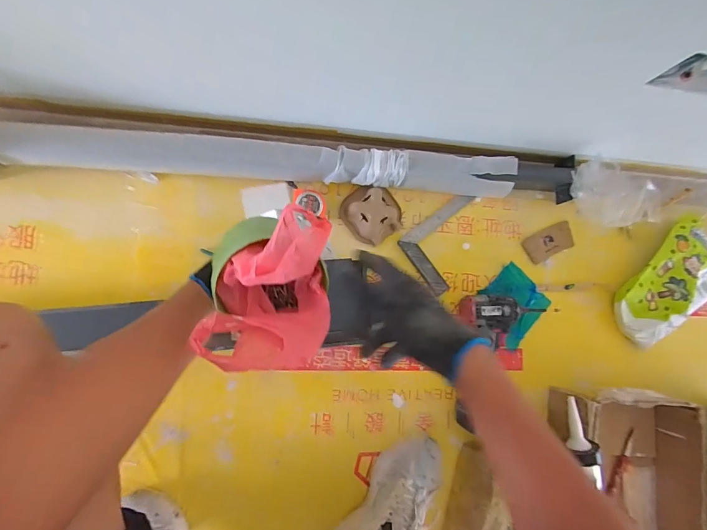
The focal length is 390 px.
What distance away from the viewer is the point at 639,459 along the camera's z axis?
758 mm

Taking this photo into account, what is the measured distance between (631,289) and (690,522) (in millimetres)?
420

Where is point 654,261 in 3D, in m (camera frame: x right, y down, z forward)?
(0.612, -0.006, 0.774)

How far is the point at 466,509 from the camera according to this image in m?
0.669

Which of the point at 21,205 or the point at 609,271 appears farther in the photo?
the point at 609,271

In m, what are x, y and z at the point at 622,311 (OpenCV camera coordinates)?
(0.531, 0.091, 0.753)

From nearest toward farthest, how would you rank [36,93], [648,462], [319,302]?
[319,302]
[36,93]
[648,462]

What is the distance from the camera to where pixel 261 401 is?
26.89 inches

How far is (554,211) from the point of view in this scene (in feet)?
2.614

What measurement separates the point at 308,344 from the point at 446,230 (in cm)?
45.6

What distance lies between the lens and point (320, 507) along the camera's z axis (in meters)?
0.697

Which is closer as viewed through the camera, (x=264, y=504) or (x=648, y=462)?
(x=264, y=504)

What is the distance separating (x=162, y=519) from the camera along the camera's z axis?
61.3 centimetres

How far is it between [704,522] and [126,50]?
60.08 inches

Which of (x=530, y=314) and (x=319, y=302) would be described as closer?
(x=319, y=302)

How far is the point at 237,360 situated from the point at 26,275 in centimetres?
49.4

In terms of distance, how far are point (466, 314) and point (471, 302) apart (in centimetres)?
2.4

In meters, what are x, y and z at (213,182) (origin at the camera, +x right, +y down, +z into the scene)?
(-0.244, -0.145, 0.683)

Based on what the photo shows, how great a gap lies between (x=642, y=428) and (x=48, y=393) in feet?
3.173

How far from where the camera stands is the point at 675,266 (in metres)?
0.771

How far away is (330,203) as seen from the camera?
73.1cm

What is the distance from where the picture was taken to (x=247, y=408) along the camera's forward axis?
67.9 cm

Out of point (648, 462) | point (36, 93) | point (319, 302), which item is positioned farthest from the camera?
point (648, 462)
